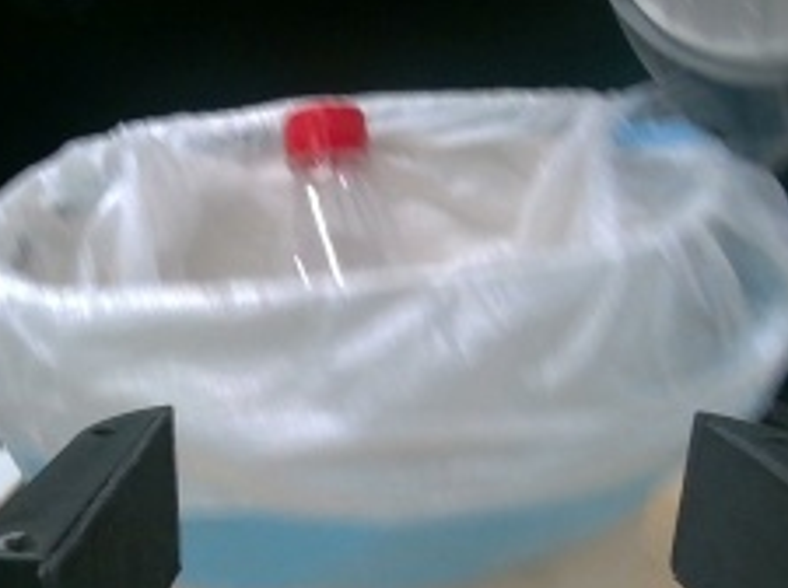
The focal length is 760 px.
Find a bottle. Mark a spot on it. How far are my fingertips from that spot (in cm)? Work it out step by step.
Where the fingertips would meet: pixel (412, 442), depth ≈ 11.2 cm
Bottle: pixel (341, 215), depth ≈ 28.0 cm
Ahead = object depth - fingertip depth = 28.0 - 11.2 = 16.8 cm
Right of the fingertips ≈ -1.3 cm
Down from the fingertips ≈ -7.4 cm
Total distance = sqrt(ahead^2 + right^2 + down^2) = sqrt(16.8^2 + (-1.3)^2 + (-7.4)^2) = 18.4 cm
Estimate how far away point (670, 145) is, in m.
0.208
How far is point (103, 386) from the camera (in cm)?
16.6
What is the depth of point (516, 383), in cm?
16.1
